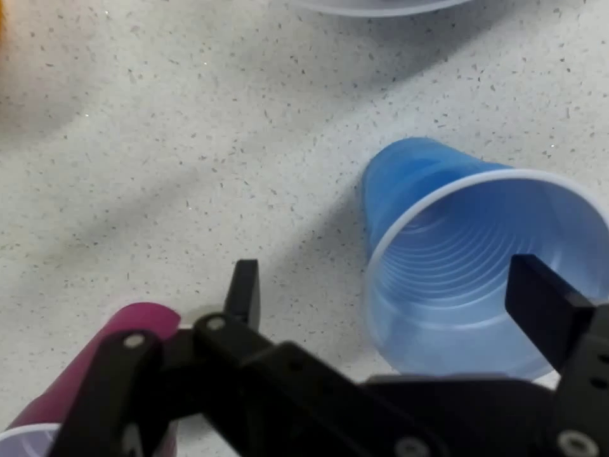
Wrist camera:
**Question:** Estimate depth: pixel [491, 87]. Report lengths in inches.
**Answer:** 10.0

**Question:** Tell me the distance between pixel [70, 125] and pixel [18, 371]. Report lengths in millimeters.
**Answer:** 182

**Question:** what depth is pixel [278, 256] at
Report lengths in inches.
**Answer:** 11.5

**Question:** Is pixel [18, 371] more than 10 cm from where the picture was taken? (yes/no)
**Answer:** yes

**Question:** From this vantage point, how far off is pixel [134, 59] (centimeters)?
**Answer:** 24.4

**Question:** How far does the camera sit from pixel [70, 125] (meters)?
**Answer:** 0.256

